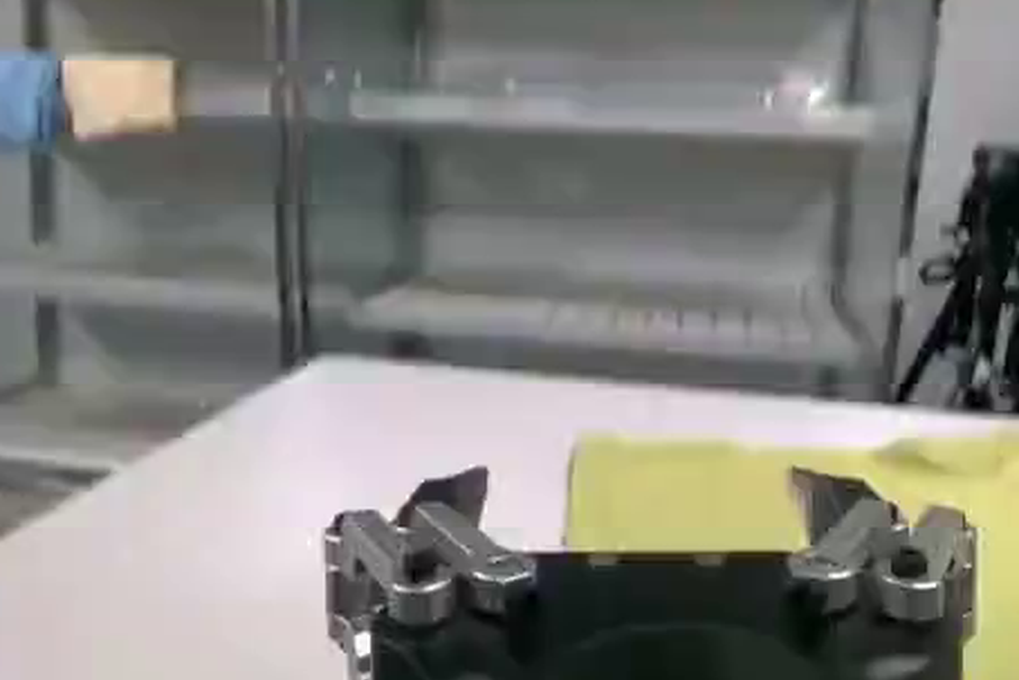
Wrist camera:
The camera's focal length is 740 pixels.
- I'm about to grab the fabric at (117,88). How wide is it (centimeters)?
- 13.5 centimeters
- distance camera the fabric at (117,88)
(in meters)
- 1.304 meters
